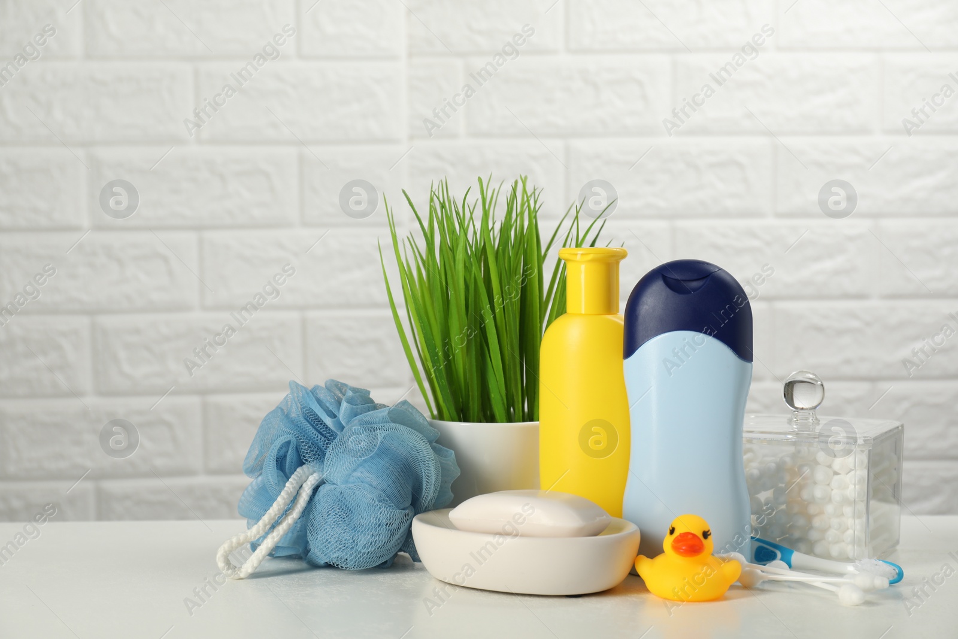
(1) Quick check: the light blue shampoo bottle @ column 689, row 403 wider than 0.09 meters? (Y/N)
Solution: N
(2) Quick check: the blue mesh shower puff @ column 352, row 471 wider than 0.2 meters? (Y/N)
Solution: N
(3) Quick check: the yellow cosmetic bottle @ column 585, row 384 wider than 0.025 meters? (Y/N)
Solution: Y
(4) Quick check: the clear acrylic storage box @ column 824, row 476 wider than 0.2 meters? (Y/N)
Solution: N
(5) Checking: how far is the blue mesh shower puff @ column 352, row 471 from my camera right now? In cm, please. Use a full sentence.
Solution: Measured from the camera, the blue mesh shower puff @ column 352, row 471 is 82.5 centimeters away.
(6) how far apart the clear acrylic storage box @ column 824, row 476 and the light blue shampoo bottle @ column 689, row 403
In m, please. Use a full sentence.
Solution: The light blue shampoo bottle @ column 689, row 403 lies at a distance from the clear acrylic storage box @ column 824, row 476 of about 0.094 meters.
